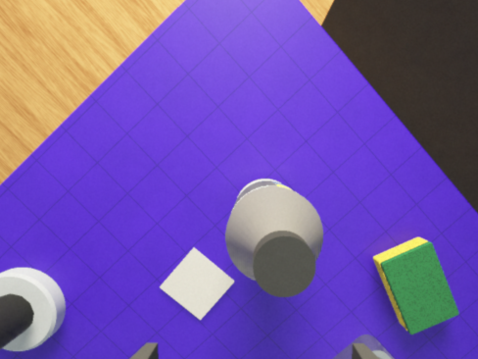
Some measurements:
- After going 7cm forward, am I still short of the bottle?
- No
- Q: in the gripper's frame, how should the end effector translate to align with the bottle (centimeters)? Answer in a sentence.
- It needs 1.1cm right and 2.2cm up.
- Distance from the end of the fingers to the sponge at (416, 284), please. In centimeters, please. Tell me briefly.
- 29.0cm from the fingertips.
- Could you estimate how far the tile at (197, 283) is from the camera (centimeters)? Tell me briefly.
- 35.6cm from the camera.
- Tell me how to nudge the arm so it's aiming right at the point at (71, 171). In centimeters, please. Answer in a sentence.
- Move the gripper 20.0cm left and 4.8cm up.
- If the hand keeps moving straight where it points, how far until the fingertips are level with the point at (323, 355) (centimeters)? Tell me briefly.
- 24.3cm in the pointing direction.
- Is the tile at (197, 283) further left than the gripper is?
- Yes
